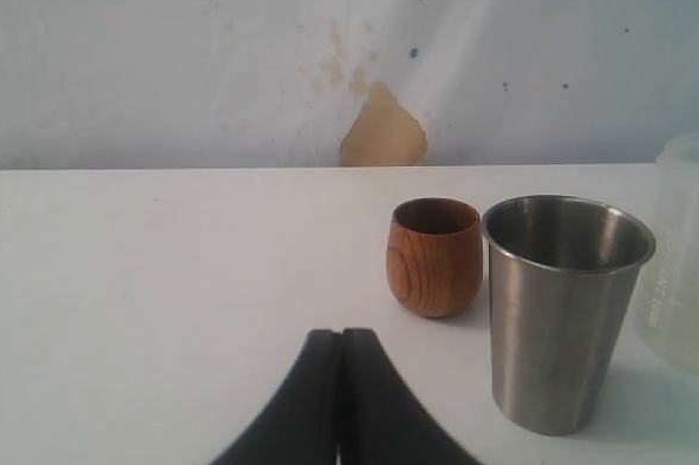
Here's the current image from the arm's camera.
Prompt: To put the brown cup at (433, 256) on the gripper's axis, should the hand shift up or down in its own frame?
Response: Down.

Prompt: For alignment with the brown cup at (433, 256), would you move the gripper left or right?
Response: Right.

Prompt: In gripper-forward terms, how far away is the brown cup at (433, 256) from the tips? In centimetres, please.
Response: 26.7 cm.

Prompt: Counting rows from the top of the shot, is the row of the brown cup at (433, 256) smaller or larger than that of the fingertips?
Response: Smaller.

